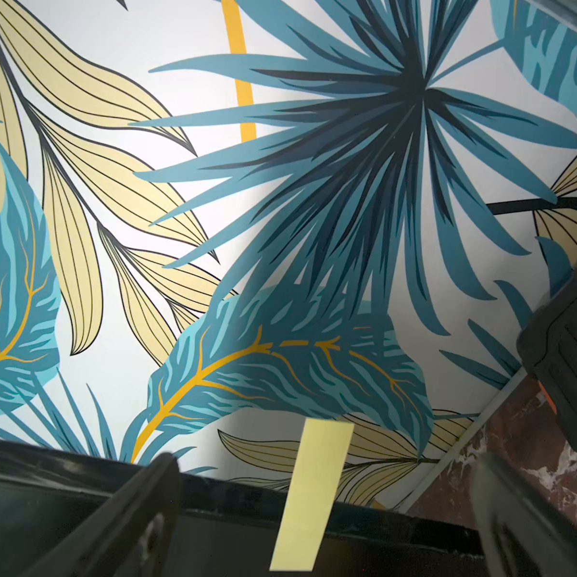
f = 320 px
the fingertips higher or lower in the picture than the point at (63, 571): higher
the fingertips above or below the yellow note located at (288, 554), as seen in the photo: above
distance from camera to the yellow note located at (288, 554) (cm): 14.1
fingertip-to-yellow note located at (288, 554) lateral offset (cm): left: 1.6
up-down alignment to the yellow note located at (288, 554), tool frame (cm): down: 7.4
